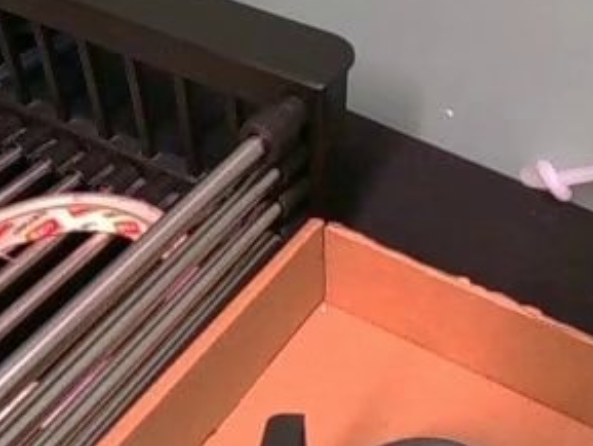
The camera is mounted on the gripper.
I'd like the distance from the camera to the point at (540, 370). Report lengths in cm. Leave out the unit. 26.0
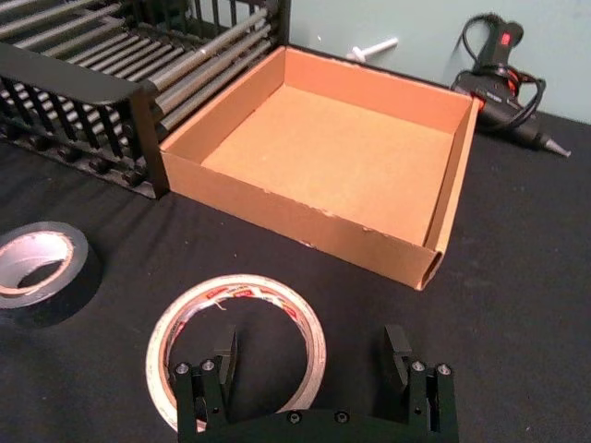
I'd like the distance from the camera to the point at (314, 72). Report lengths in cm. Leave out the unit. 37.6
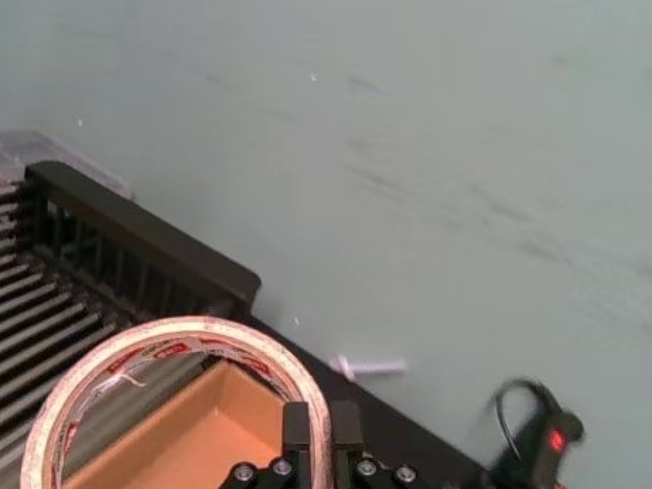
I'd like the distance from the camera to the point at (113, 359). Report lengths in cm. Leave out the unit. 18.3
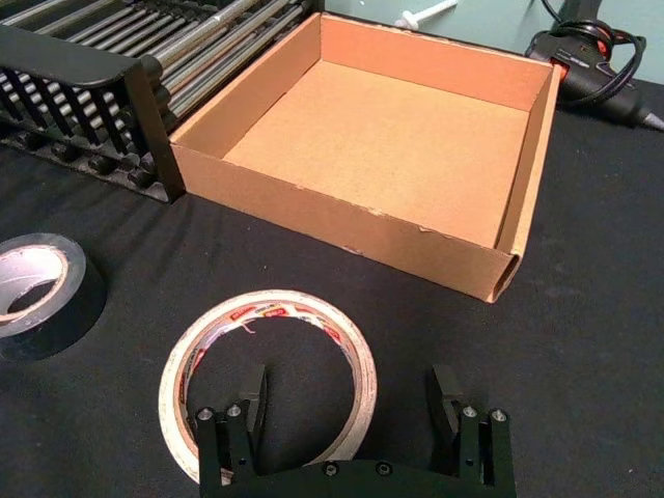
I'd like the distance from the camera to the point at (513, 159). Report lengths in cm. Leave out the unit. 28.7
